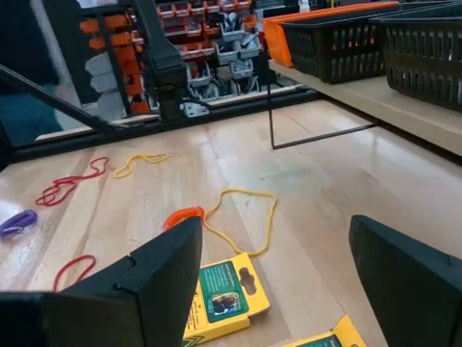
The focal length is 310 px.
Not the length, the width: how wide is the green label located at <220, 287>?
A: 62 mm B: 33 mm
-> B
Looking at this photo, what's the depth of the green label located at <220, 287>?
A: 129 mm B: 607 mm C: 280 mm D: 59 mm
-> C
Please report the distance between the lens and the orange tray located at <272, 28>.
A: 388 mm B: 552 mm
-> A
